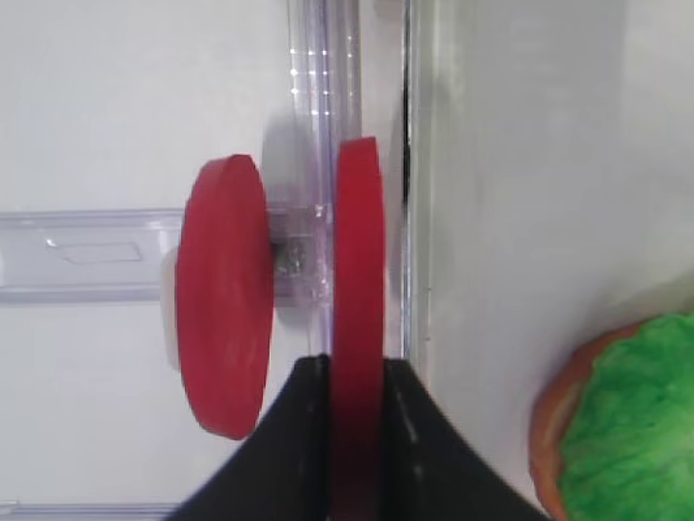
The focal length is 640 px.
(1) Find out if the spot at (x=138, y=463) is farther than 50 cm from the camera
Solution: no
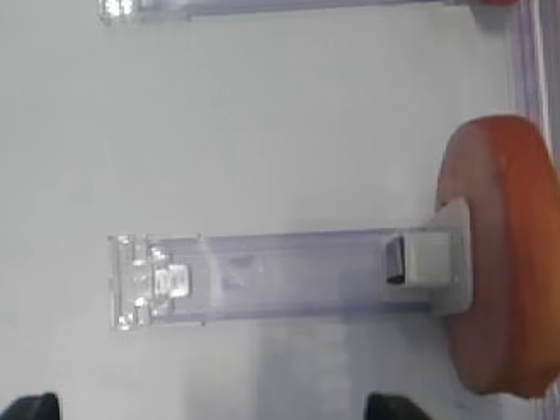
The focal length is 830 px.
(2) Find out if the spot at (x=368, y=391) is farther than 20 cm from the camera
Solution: yes
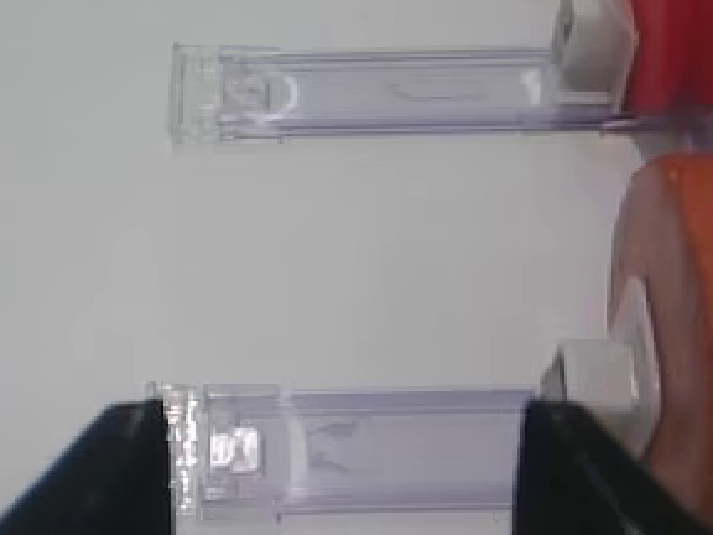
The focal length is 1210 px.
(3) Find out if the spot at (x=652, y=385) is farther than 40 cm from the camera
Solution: no
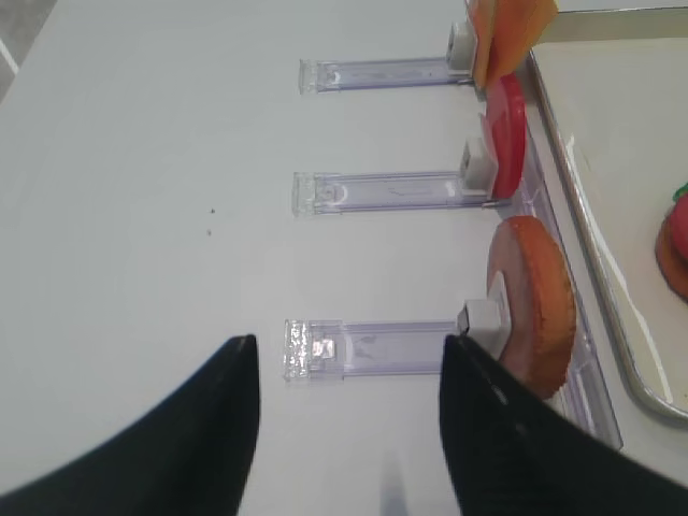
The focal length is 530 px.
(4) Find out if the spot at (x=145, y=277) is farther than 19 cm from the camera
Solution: yes
